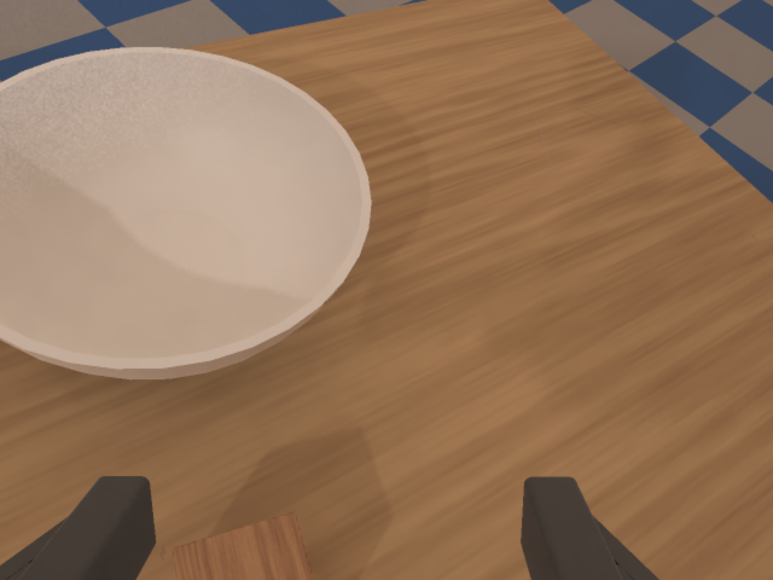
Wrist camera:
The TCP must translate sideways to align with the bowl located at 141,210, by 0.084 m left.
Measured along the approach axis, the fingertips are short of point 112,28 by 0.234 m.
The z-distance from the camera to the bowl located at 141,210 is 0.247 m.
